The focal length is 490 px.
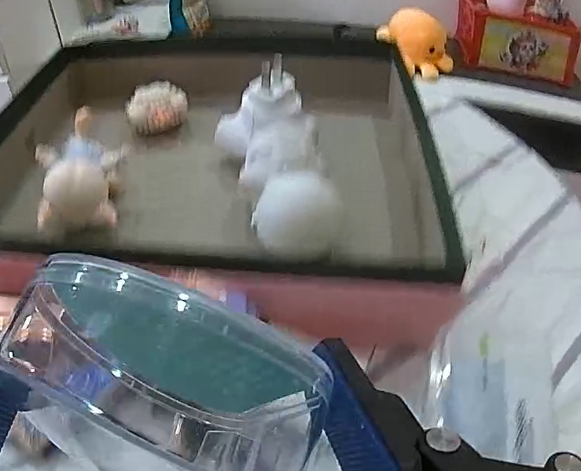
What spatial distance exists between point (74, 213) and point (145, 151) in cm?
9.2

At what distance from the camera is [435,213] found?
0.235m

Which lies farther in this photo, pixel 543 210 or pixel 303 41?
pixel 303 41

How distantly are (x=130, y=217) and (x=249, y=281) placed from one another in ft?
0.398

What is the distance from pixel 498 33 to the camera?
3.528ft

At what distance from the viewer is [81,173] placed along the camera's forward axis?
0.849 feet

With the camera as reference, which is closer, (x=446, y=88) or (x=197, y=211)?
(x=197, y=211)

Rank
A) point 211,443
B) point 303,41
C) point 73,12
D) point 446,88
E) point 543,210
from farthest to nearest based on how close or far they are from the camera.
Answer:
point 73,12, point 446,88, point 303,41, point 543,210, point 211,443

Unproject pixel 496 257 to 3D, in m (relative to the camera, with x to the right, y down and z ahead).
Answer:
(0.124, 0.013, 0.271)

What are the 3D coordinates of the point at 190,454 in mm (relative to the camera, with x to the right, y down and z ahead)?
(-17, 41, 82)

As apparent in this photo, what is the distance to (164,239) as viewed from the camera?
0.894ft

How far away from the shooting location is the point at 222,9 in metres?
1.346

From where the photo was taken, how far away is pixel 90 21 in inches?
49.93

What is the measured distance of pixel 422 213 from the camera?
0.261 meters

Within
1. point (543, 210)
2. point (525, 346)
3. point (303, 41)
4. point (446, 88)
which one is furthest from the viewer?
point (446, 88)

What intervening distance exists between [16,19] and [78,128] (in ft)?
3.181

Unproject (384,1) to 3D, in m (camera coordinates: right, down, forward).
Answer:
(0.302, -0.656, 1.271)

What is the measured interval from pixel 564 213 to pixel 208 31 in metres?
1.202

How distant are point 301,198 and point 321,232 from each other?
0.065 ft

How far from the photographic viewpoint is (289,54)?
36.7 centimetres

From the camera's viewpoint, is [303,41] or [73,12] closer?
[303,41]

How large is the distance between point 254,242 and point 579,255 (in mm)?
211

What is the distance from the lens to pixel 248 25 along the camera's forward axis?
1.303 metres
